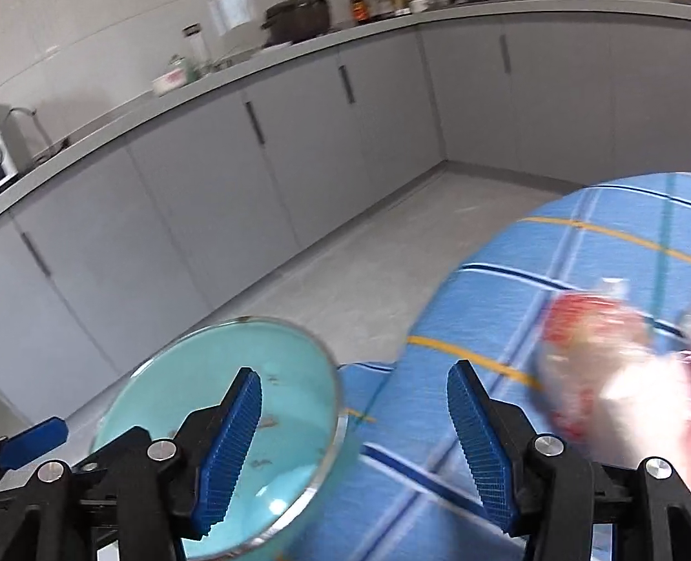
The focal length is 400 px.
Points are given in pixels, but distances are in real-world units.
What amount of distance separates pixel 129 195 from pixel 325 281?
2.391ft

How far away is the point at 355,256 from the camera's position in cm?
149.0

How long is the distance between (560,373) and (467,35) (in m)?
1.53

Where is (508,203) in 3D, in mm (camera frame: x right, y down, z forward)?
(656, -308, 1493)

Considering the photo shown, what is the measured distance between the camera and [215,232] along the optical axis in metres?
1.22

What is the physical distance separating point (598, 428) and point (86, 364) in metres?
1.33

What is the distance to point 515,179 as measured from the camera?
1.55 meters

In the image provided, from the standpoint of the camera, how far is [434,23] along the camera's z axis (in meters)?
1.34

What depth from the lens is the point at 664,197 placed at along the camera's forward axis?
275mm

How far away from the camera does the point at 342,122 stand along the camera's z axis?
1.38 meters

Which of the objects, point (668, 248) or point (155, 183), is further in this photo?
point (155, 183)

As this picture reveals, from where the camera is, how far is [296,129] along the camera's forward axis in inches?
50.02

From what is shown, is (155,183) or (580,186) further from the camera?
(580,186)

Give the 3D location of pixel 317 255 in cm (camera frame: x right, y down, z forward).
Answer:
(-10.8, -9.7, 153.3)

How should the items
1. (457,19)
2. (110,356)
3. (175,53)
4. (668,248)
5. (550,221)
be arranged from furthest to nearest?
(175,53) → (457,19) → (110,356) → (550,221) → (668,248)

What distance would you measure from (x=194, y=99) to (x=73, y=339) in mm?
813

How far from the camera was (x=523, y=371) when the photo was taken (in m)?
0.20
